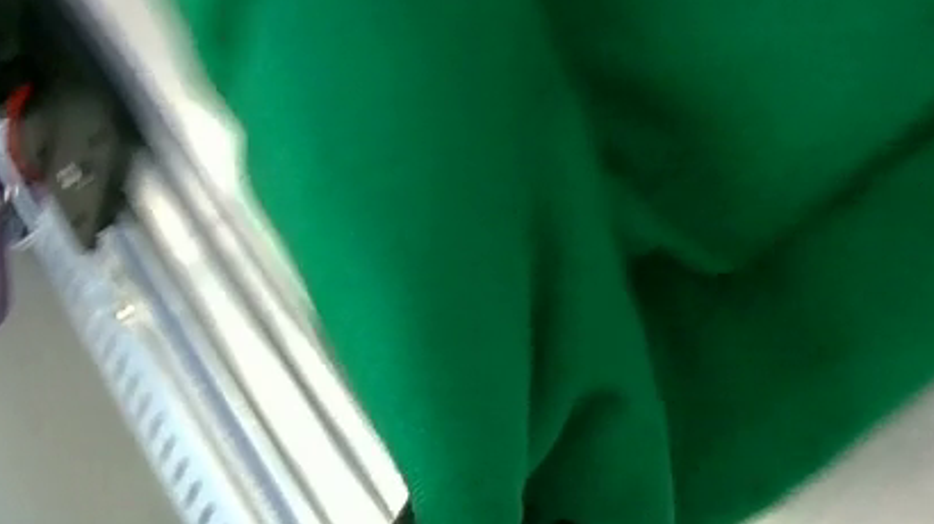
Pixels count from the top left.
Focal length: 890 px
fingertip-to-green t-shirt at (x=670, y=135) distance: 7.9 cm
